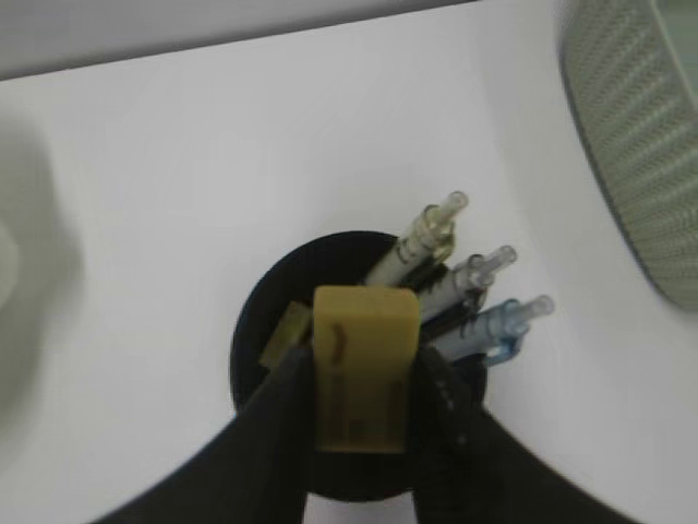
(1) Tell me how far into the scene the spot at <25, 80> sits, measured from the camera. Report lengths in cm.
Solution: About 28.8 centimetres
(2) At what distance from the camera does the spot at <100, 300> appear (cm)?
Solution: About 26.1 centimetres
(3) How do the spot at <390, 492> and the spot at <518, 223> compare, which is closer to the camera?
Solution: The spot at <390, 492>
